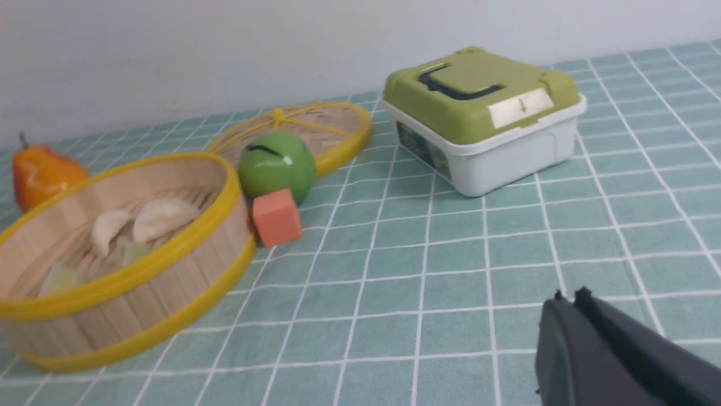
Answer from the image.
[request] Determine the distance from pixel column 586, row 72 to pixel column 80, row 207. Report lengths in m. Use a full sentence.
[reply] The estimated distance from pixel column 80, row 207 to pixel column 586, row 72 is 0.632m.
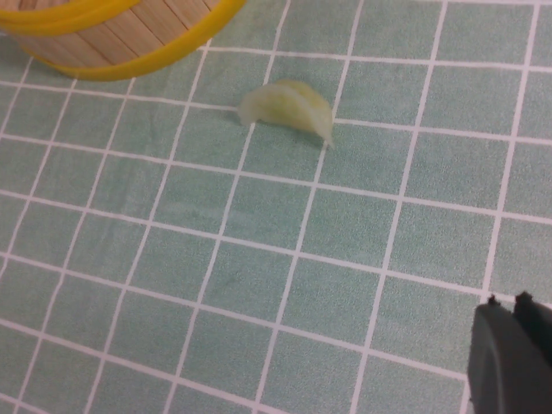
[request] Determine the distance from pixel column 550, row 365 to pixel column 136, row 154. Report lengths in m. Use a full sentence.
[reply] The estimated distance from pixel column 136, row 154 to pixel column 550, row 365 is 0.297m.
